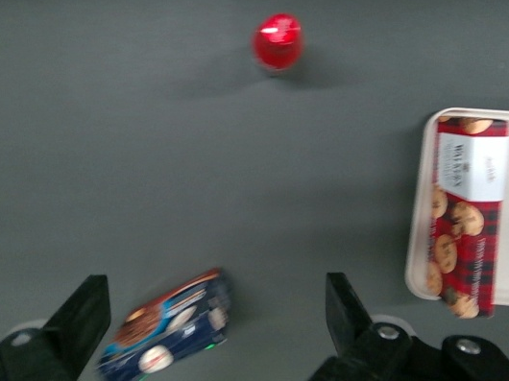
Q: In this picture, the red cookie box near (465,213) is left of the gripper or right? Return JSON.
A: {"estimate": "right"}
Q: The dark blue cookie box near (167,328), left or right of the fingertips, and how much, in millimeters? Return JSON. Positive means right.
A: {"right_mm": -82}
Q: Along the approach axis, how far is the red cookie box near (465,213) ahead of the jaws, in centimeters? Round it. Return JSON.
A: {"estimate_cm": 25}
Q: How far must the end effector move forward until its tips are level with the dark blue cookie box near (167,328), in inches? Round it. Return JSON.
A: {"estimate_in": 11}
